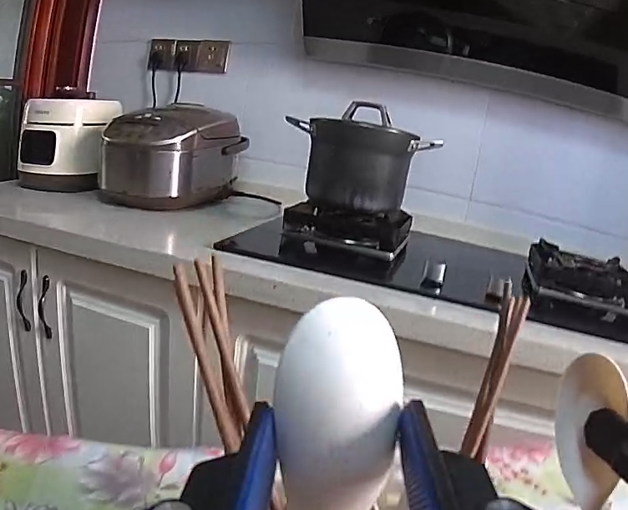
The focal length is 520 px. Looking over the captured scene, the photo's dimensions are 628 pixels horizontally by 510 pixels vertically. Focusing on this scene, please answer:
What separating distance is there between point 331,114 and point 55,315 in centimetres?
79.1

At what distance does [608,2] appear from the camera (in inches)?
32.10

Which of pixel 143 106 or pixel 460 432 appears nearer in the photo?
pixel 460 432

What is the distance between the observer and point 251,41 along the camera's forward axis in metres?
1.270

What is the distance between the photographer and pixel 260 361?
784mm

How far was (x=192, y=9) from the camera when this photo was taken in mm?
1301

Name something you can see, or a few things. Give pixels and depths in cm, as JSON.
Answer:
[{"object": "kitchen counter", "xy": [140, 225], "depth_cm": 92.2}, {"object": "pot", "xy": [358, 160], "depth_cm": 88.7}, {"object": "white rice spoon", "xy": [334, 368], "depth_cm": 12.0}]

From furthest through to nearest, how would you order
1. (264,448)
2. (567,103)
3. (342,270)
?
(567,103) → (342,270) → (264,448)

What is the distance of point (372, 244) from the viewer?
906 millimetres

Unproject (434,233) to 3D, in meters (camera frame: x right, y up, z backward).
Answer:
(0.281, 0.053, -1.183)

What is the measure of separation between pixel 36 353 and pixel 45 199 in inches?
13.34

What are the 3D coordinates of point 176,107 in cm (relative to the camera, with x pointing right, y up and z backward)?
(-30.9, 33.4, -109.8)

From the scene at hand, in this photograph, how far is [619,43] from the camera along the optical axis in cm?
86.3

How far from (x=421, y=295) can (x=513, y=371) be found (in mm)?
173

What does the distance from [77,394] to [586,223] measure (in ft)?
3.951

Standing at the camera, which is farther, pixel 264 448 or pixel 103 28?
pixel 103 28

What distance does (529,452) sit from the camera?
532mm

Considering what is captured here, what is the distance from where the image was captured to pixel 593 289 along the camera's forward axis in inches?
32.33
